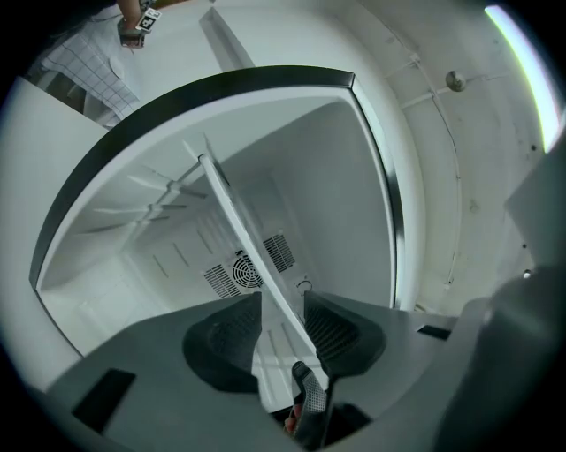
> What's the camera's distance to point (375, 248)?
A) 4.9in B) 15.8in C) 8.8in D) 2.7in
A)
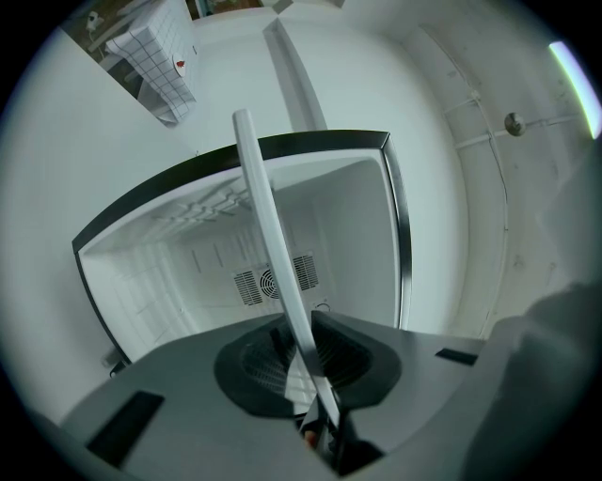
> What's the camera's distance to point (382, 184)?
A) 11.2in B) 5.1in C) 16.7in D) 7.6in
B)
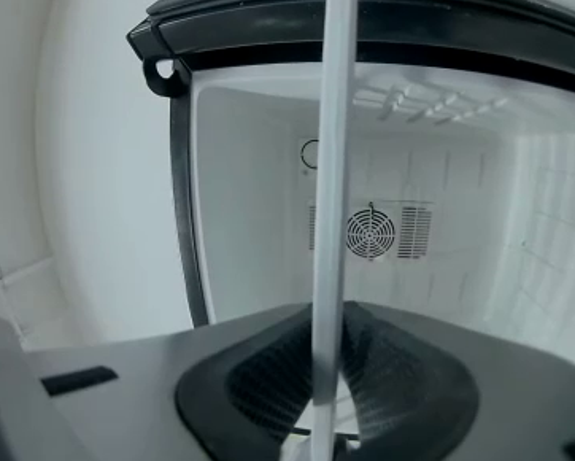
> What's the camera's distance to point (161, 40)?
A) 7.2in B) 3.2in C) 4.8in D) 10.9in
C)
